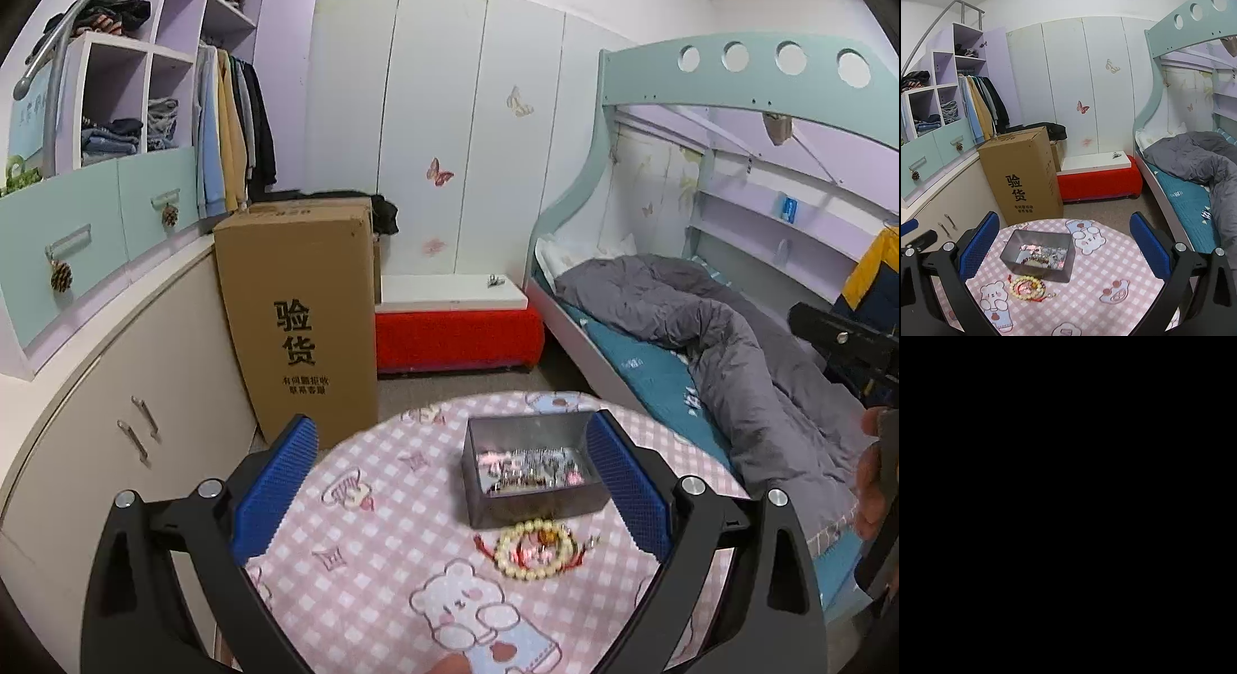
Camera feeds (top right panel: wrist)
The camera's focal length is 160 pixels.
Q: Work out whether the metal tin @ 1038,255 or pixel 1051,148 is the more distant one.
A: pixel 1051,148
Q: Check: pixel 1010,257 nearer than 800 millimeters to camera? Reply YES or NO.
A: YES
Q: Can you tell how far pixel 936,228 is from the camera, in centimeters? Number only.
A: 57.6
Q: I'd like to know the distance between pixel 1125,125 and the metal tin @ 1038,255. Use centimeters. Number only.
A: 147.1
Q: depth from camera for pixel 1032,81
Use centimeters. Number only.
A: 138.6
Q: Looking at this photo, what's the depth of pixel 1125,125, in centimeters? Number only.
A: 151.5
